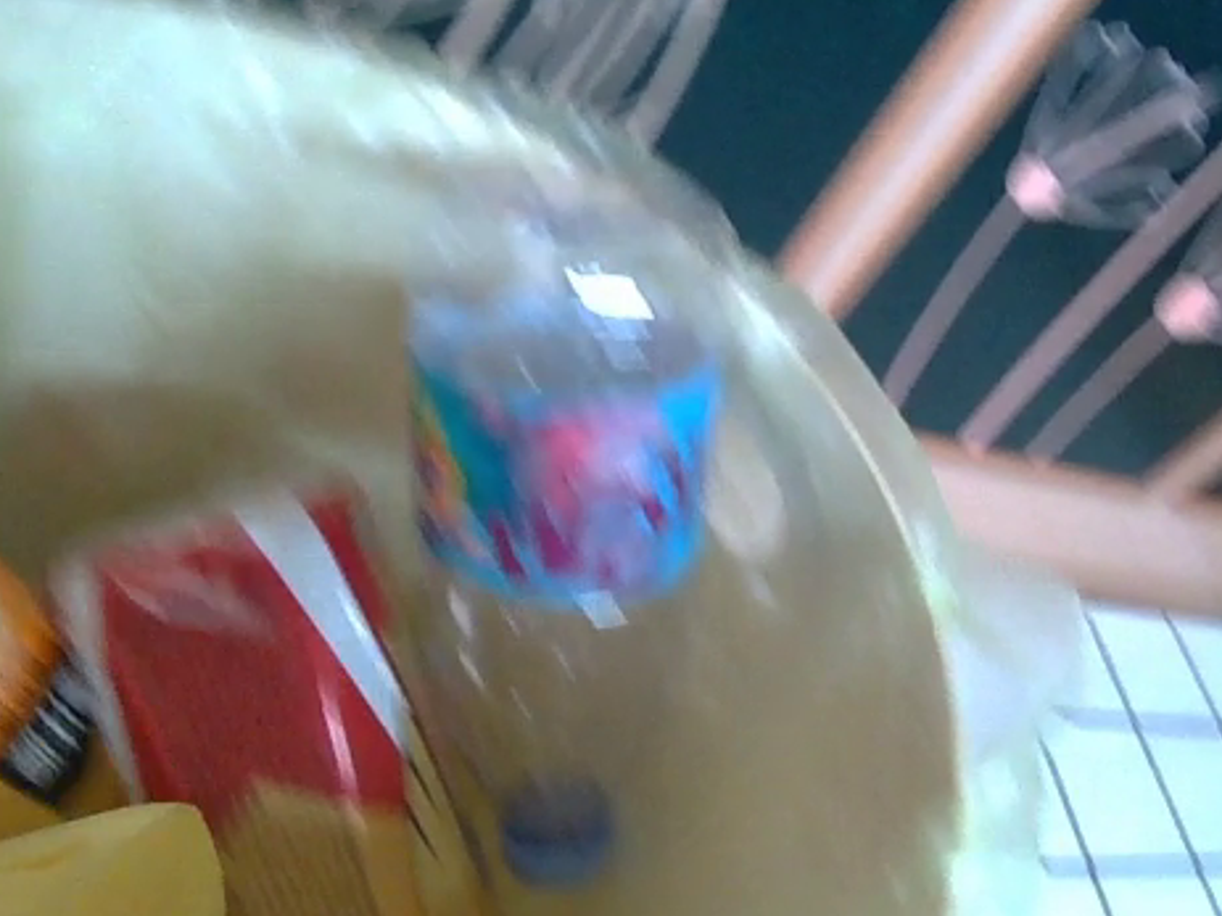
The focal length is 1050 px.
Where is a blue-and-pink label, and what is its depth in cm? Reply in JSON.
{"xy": [566, 463], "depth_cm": 21.8}
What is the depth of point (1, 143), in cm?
22.1
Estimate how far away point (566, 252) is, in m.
0.27
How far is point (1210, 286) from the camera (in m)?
0.55
